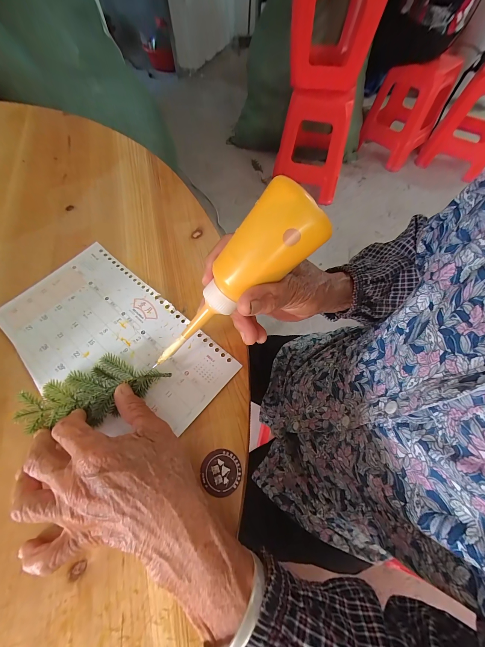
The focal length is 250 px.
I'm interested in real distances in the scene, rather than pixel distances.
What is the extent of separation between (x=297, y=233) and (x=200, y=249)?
0.195 m

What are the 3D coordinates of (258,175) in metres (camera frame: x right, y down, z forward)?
(0.089, -0.827, 1.396)

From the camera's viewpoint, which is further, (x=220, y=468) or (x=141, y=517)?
(x=220, y=468)

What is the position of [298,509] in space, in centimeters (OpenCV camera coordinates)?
(8.0, 26.6, 35.7)

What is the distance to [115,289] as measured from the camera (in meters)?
0.293

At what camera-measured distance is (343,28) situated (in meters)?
0.919

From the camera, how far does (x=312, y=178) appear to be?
1.230 meters

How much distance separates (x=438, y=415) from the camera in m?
0.182

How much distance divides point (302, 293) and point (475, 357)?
4.76 inches

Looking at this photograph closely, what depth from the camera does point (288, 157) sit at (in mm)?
1168

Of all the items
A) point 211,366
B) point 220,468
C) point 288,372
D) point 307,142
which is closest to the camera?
point 220,468

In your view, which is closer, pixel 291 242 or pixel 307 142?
pixel 291 242

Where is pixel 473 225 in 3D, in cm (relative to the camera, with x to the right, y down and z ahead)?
(19.4, -8.3, 21.0)

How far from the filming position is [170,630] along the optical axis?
17.0 cm

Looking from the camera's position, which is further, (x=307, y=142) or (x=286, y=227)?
(x=307, y=142)

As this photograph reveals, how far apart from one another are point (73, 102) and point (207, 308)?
1.254 m

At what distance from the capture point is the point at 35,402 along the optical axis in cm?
22.2

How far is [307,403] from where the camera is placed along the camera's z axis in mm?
355

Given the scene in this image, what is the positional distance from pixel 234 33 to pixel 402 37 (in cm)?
111.4

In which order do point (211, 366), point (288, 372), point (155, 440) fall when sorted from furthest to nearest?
point (288, 372) → point (211, 366) → point (155, 440)

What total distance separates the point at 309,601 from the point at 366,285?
0.835ft

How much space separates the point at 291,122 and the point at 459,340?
118.9cm

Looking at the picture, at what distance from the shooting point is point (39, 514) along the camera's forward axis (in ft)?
0.554
